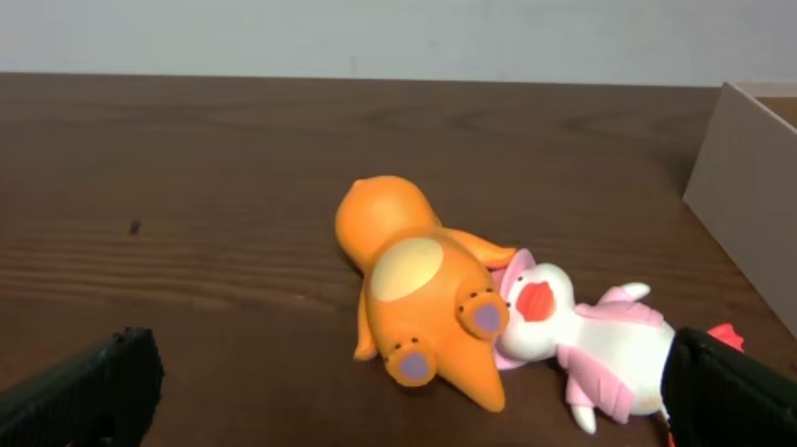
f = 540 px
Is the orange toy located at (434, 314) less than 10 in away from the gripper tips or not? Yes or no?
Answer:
yes
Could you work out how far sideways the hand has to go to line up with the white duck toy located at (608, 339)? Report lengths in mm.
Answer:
99 mm to the right
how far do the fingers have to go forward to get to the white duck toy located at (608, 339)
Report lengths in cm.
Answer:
12.3 cm
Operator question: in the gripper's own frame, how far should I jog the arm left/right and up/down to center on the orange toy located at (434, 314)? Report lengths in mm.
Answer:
14 mm to the right, then 96 mm down
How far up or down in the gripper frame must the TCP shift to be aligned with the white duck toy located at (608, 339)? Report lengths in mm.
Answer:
115 mm down
